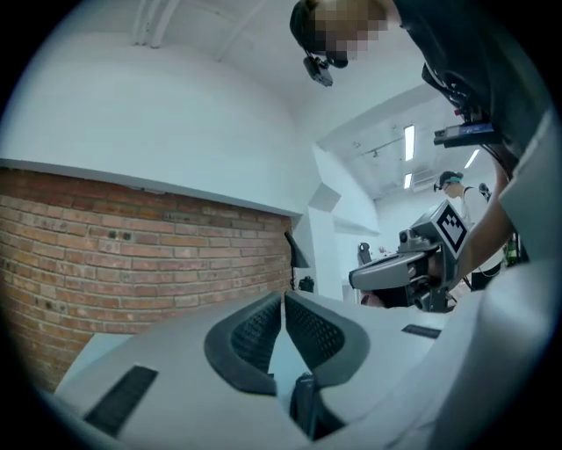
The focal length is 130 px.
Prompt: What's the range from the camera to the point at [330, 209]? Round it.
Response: About 127 centimetres

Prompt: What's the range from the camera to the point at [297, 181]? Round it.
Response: About 111 centimetres

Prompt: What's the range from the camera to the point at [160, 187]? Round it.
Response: About 45 centimetres

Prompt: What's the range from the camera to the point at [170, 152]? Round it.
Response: About 45 centimetres

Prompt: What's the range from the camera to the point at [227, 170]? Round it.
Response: About 66 centimetres

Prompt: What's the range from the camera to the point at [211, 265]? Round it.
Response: About 62 centimetres

